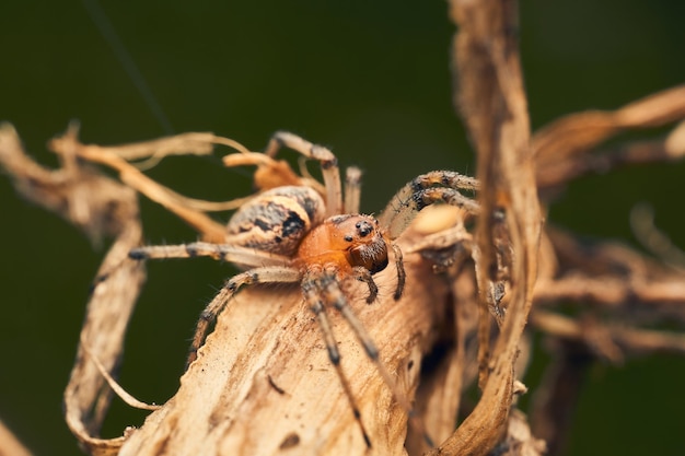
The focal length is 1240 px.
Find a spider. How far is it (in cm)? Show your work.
Position in the image: (313, 240)
Endpoints: (129, 256), (477, 210)
Span in pixels = √((477 − 129)² + (256 − 210)²) = 351 px
Actual span ≈ 2.4 cm
Depth = focal length × actual span ÷ span in pixels = 1240 × 2.4 ÷ 351 = 8.5 cm
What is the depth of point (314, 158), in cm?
8.9
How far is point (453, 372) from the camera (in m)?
0.073
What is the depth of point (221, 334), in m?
0.070
